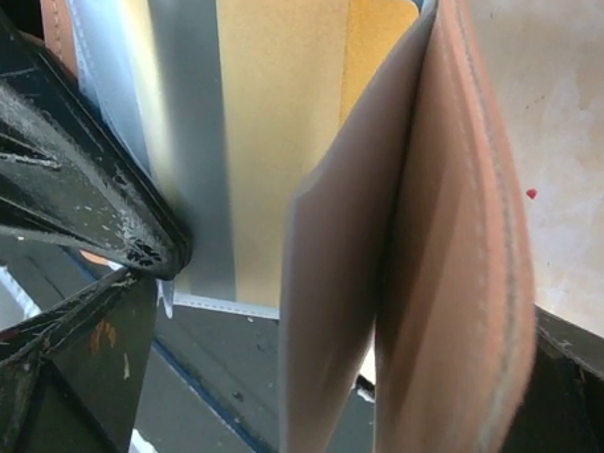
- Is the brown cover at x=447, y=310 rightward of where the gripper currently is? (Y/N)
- Y.
